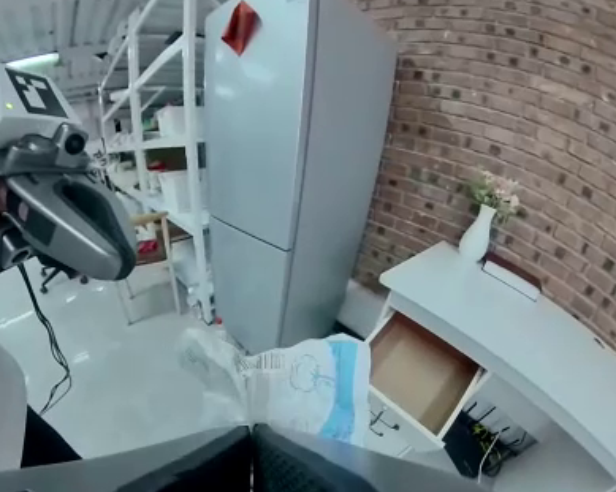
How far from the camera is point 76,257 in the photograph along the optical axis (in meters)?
0.113

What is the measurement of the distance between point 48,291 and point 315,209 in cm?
232.4

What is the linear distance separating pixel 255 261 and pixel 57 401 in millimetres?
1266

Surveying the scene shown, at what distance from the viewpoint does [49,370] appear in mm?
733

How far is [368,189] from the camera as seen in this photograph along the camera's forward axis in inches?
45.89

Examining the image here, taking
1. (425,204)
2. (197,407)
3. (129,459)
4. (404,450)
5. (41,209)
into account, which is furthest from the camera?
(425,204)

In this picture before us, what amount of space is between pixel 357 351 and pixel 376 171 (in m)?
1.152

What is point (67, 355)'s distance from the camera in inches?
34.25

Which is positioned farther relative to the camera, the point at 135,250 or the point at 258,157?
the point at 258,157

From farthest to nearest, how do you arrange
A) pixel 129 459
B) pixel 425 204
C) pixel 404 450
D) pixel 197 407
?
pixel 425 204
pixel 197 407
pixel 404 450
pixel 129 459

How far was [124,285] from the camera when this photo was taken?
1.562m

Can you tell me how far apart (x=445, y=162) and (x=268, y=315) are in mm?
1034

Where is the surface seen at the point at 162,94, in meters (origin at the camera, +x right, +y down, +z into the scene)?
(-1.071, -1.295, 1.637)

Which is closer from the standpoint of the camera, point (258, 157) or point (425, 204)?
point (258, 157)

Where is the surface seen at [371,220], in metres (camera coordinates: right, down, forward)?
(0.339, -0.139, 1.340)

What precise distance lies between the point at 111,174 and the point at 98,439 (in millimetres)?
3119

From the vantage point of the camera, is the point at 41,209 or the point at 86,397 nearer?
the point at 41,209

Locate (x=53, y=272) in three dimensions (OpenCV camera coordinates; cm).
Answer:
(-220.7, 9.9, 139.1)

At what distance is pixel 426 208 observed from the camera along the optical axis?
1140 millimetres

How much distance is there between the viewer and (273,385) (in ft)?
0.348

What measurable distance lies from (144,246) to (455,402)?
169.7 cm

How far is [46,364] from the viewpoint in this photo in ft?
2.488

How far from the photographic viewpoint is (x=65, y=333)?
1.008 m
